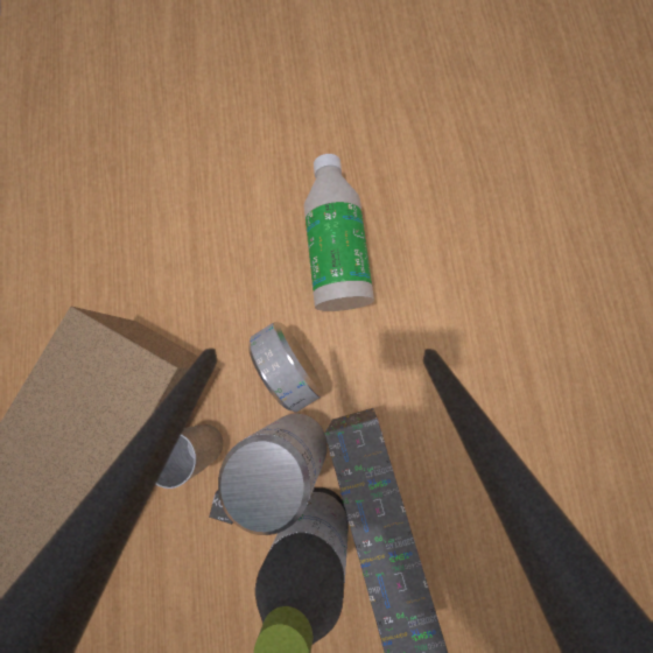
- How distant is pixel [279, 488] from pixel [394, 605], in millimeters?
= 130
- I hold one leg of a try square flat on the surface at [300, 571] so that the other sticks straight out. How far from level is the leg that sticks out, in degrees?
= 29
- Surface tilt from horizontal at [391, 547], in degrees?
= 0
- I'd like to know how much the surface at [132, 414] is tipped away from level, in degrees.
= 0
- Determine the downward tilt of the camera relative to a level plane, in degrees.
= 80
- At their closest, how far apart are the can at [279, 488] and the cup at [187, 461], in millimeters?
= 45
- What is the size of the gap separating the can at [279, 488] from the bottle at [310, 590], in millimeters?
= 12
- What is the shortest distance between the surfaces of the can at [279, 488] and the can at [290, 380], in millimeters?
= 7
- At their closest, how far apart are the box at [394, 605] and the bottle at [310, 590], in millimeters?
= 10
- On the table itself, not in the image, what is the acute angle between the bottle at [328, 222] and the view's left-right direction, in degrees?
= 84
